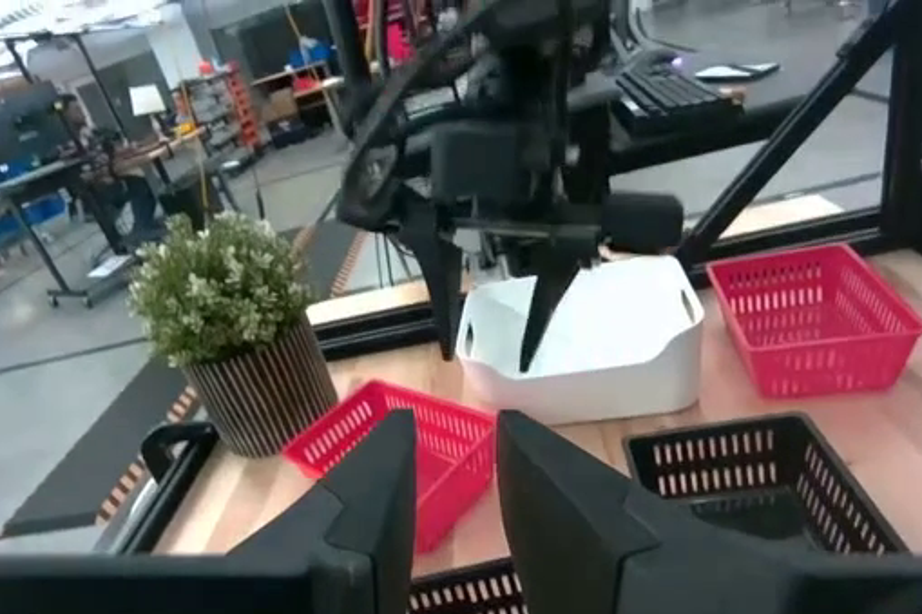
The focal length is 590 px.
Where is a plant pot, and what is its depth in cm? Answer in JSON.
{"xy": [265, 379], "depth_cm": 55.6}
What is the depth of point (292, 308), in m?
0.550
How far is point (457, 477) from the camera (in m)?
0.442
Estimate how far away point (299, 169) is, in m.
5.062
